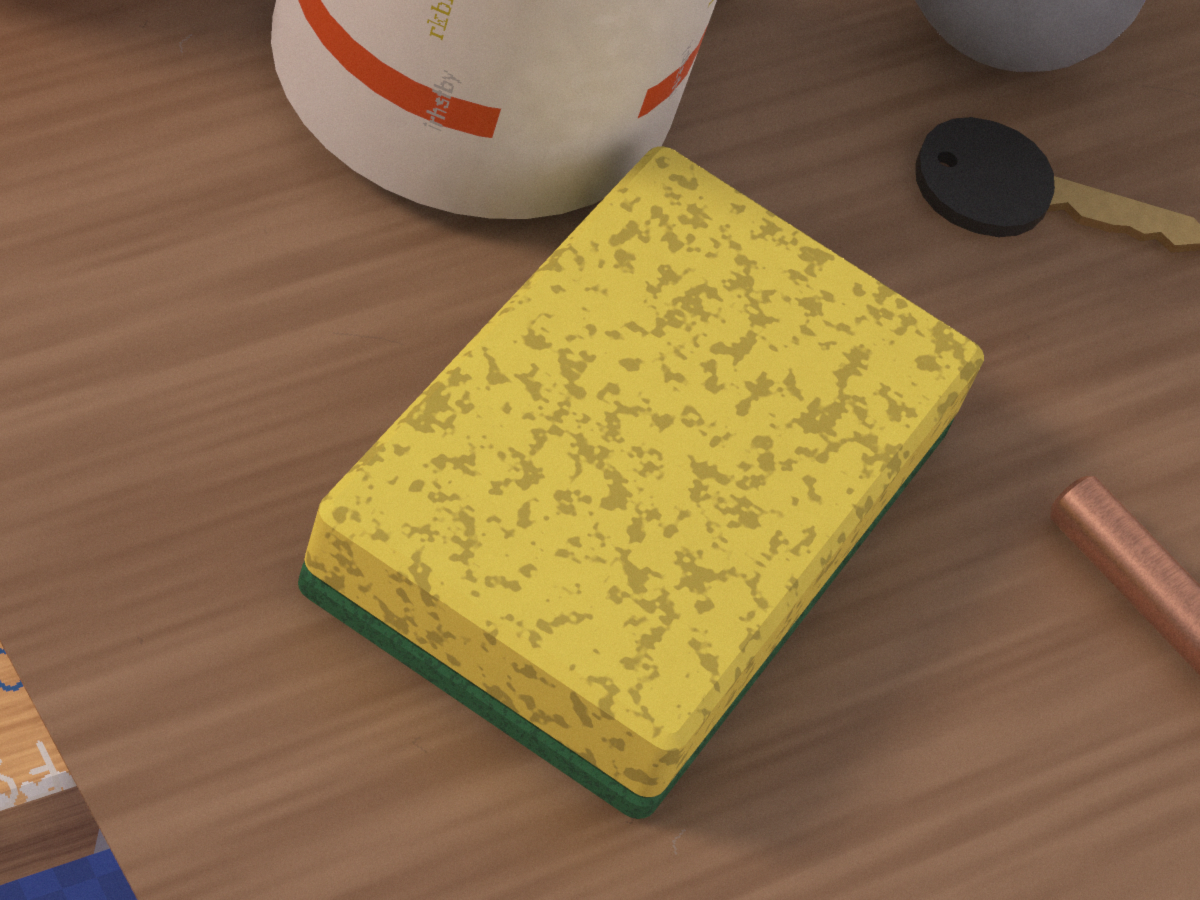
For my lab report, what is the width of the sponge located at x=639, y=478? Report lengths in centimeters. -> 7.3 cm
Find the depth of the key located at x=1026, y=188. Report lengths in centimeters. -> 68.2 cm
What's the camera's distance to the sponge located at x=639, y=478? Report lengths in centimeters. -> 59.2 cm
